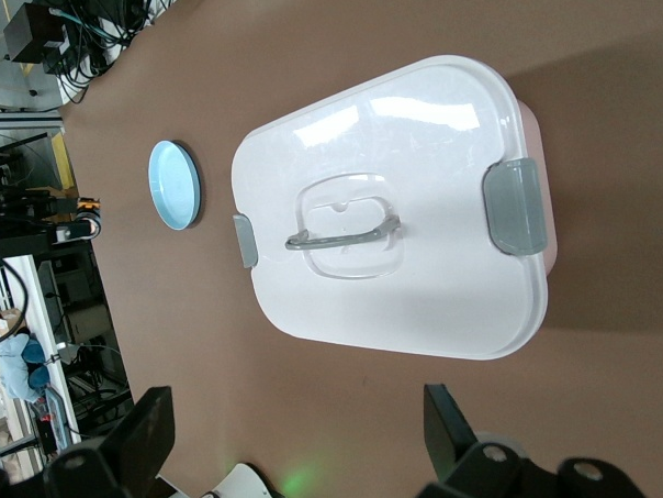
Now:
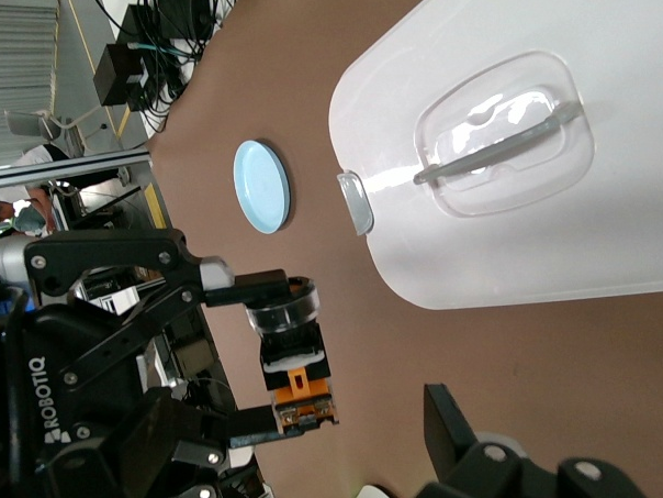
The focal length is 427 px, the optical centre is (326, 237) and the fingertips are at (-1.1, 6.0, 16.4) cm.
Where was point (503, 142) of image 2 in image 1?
[346, 237]
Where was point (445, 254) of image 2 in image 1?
[308, 297]
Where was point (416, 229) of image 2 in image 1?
[288, 274]
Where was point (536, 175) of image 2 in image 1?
[369, 260]
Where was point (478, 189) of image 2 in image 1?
[333, 257]
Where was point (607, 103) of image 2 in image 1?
[414, 226]
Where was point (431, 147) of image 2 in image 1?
[306, 216]
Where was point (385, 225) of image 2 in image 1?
[266, 265]
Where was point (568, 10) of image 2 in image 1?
[398, 155]
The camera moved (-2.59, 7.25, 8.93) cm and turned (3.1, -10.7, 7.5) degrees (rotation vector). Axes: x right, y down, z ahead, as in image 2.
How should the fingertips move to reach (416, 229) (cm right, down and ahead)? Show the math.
Same point in image 1: (288, 274)
Lens distortion: small
With the camera's turn undone = (288, 274) rotated by (-3.1, 10.7, -7.5) degrees = (375, 297)
Disparity in y = 297 - 229 = 68 px
Pixels from centre = 297 - 237 = 60 px
Depth = (focal length * move down - pixels from centre * move ahead) / disparity = (427 * 7.25 - 60 * 8.93) / 68 = (3095.75 - 535.8) / 68 = 2559.95 / 68 = 37.6 cm
Right of the camera = (x - centre x) * depth / focal length = (416 - 326) * 37.6 / 427 = 7.9 cm
Down from the camera = (y - centre y) * depth / focal length = (229 - 237) * 37.6 / 427 = -0.7 cm
Offset = (right, down, depth) - fingertips = (7.9, -0.7, 37.6) - (-1.1, 6.0, 16.4) = (9.0, -6.7, 21.2) cm
Between the fingers? no
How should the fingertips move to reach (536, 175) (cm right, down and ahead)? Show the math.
Same point in image 1: (369, 260)
Lens distortion: small
With the camera's turn undone = (369, 260) rotated by (-3.1, 10.7, -7.5) degrees = (457, 273)
Disparity in y = 273 - 175 = 98 px
Pixels from centre = 273 - 237 = 36 px
Depth = (focal length * move down - pixels from centre * move ahead) / disparity = (427 * 7.25 - 36 * 8.93) / 98 = (3095.75 - 321.48) / 98 = 2774.27 / 98 = 28.3 cm
Right of the camera = (x - centre x) * depth / focal length = (536 - 326) * 28.3 / 427 = 13.9 cm
Down from the camera = (y - centre y) * depth / focal length = (175 - 237) * 28.3 / 427 = -4.1 cm
Offset = (right, down, depth) - fingertips = (13.9, -4.1, 28.3) - (-1.1, 6.0, 16.4) = (15.0, -10.1, 11.9) cm
Between the fingers? no
